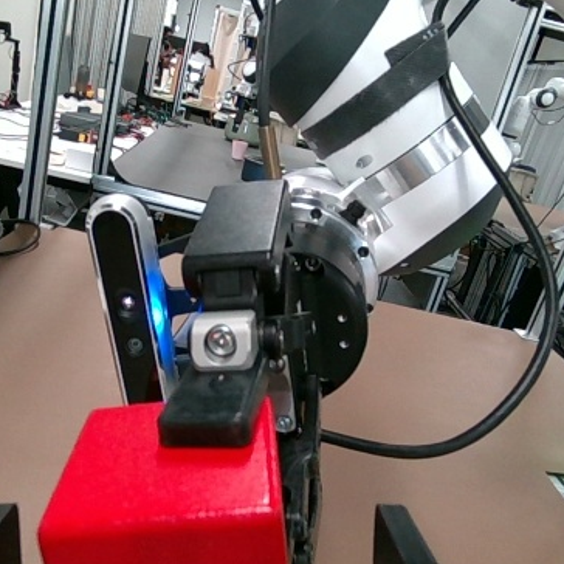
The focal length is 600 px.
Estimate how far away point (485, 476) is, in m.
0.793
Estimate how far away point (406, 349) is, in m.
1.161
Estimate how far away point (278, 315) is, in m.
0.231
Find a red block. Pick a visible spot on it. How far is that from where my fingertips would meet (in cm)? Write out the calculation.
Where the fingertips would meet: pixel (199, 517), depth ≈ 16.4 cm
Red block: pixel (165, 547), depth ≈ 14.9 cm
Ahead = object depth - fingertip depth = 14.9 - 16.4 = -1.5 cm
Right of the fingertips ≈ -0.8 cm
Down from the fingertips ≈ 0.2 cm
Total distance = √(ahead² + right² + down²) = √((-1.5)² + (-0.8)² + 0.2²) = 1.7 cm
